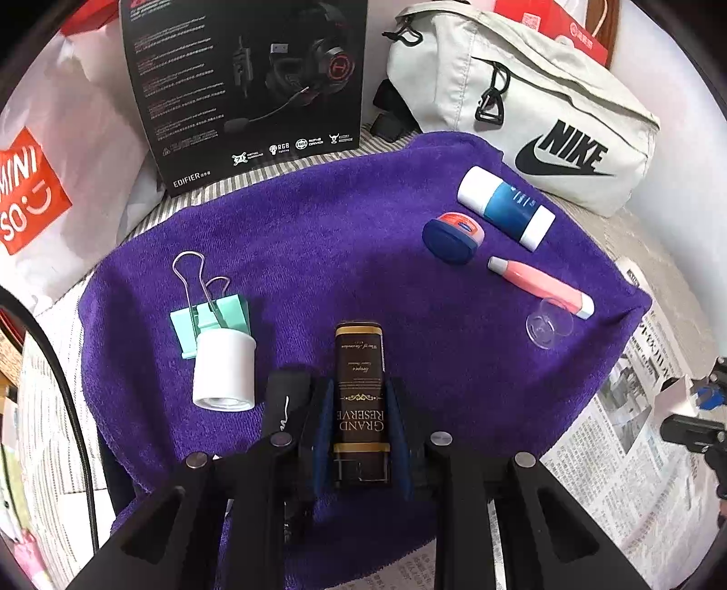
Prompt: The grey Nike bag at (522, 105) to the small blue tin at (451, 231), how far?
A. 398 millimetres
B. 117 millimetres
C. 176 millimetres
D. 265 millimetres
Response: C

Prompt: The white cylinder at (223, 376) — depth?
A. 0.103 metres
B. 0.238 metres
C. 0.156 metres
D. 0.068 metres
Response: A

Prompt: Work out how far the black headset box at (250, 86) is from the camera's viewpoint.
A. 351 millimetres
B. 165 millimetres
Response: B

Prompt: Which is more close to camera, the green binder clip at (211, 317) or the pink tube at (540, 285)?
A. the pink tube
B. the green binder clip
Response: B

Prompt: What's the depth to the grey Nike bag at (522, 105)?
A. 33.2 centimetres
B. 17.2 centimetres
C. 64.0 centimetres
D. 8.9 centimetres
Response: B

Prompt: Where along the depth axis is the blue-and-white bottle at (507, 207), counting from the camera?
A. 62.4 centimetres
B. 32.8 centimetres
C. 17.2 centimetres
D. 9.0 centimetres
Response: C

